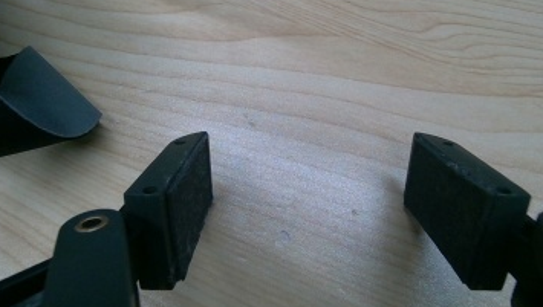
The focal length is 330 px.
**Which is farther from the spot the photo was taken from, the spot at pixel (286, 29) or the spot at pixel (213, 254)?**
spot at pixel (286, 29)

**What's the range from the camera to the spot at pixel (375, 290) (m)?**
0.096

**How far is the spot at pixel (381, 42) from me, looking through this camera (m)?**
0.140

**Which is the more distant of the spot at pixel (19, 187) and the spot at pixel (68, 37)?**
spot at pixel (68, 37)

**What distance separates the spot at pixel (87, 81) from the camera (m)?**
0.133

